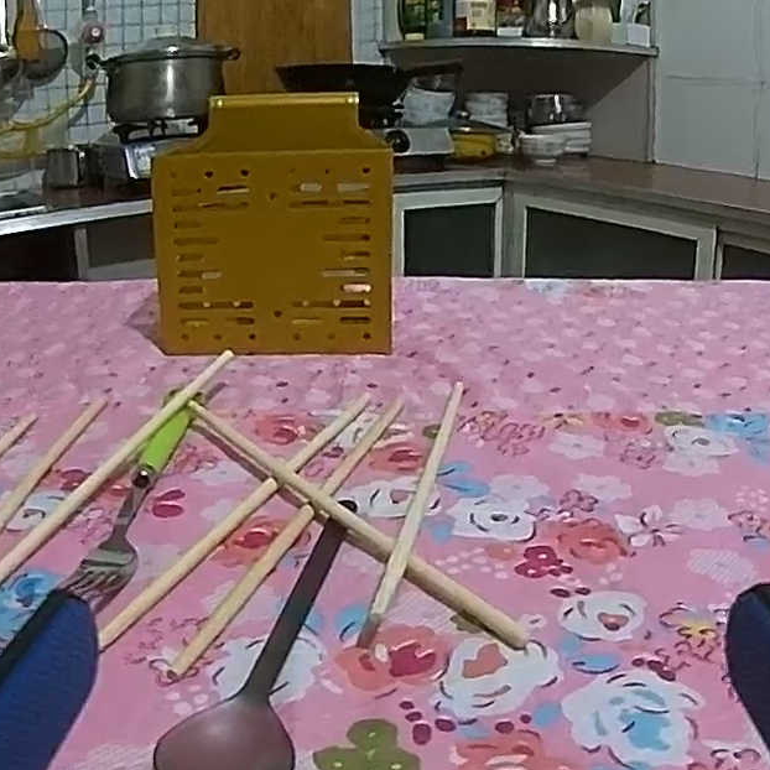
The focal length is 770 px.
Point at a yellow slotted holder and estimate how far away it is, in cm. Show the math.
Pixel: (272, 230)
Edges: (151, 220), (394, 220)
Span in pixels = 394 - 151 = 243 px
Actual span ≈ 15.4 cm
Distance from the camera = focal length × actual span / span in pixels = 770 × 15.4 / 243 = 48.8 cm
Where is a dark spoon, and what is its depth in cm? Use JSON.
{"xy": [245, 719], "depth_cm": 18.8}
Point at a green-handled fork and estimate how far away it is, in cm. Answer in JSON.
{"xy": [160, 451], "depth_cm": 33.9}
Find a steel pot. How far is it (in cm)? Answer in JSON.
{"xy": [155, 76], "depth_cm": 133.8}
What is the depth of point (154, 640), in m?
0.226
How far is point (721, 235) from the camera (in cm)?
120.6
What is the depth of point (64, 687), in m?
0.093
